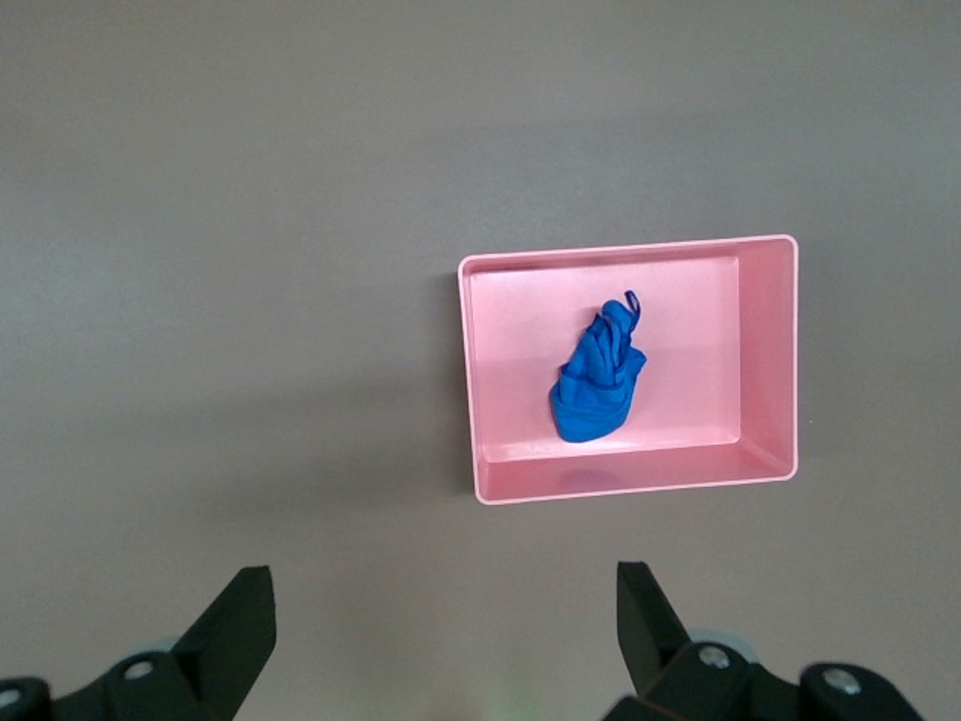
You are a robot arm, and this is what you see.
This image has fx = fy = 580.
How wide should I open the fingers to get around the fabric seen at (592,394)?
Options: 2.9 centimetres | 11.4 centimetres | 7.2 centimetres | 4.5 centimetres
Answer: 7.2 centimetres
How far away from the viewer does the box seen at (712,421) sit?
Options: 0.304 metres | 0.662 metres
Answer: 0.662 metres
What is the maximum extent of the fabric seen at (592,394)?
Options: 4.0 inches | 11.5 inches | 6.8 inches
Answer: 6.8 inches
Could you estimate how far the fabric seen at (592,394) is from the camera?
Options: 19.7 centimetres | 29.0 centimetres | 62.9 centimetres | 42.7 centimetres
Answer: 62.9 centimetres
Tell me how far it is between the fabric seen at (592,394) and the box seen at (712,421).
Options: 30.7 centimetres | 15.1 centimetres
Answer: 15.1 centimetres
